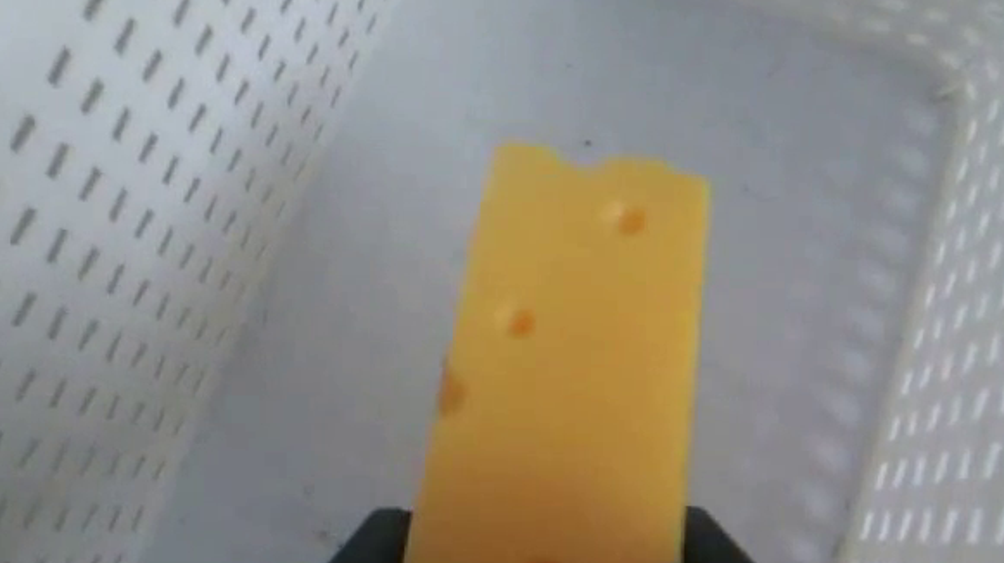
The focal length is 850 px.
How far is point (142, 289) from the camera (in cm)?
14.1
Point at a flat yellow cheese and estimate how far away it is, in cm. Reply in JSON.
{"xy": [569, 353], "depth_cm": 10.8}
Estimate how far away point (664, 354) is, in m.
0.108
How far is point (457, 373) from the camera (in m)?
0.107
